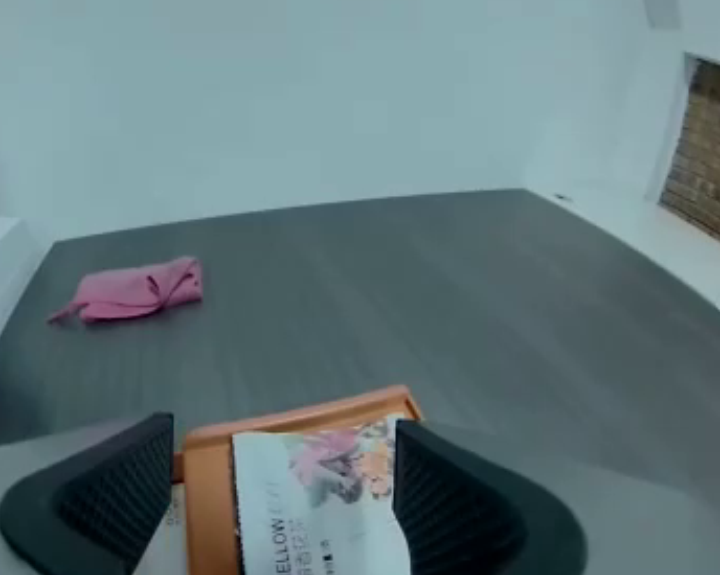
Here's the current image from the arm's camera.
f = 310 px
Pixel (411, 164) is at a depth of 668mm.
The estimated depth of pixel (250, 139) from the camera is 483mm.
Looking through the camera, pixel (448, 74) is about 586mm away.
